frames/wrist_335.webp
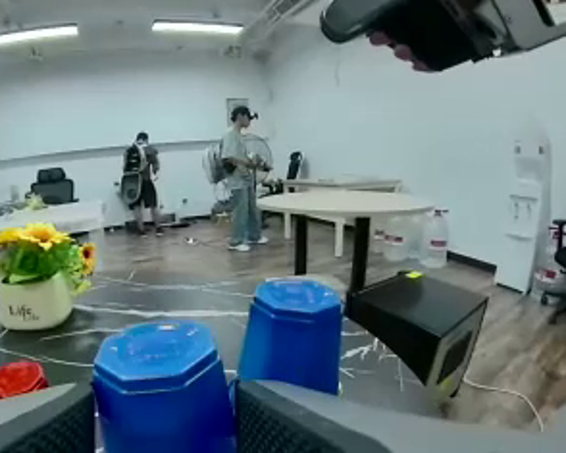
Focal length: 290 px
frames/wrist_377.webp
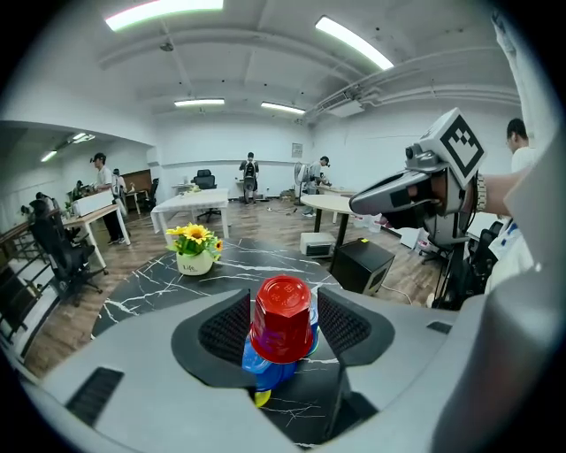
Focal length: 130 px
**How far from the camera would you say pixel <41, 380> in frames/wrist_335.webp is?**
about 14.9 centimeters

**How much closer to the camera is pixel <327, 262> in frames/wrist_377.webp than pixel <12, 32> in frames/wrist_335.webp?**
34.8 centimeters

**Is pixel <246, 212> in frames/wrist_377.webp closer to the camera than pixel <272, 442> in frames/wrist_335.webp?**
no

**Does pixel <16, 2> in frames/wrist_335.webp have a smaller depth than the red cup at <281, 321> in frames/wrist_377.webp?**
no

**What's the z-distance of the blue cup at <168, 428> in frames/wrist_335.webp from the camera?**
about 7.5 centimeters

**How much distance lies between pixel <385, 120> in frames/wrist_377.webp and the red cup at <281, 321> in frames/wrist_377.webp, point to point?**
about 410.5 centimeters

